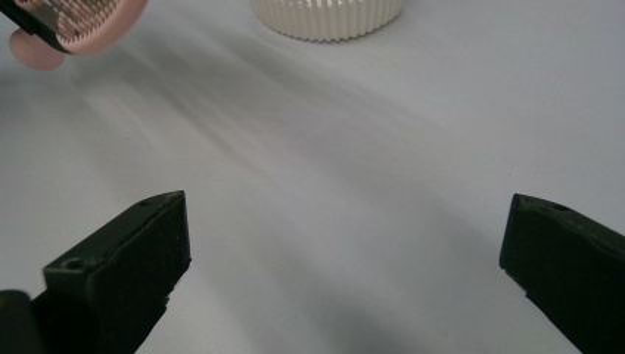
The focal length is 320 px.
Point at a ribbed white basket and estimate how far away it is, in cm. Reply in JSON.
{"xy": [313, 19], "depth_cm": 24.4}
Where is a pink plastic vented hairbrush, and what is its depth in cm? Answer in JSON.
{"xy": [65, 25], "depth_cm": 16.5}
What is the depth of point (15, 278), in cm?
17.4
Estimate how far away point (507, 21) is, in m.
0.251
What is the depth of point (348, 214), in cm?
17.0
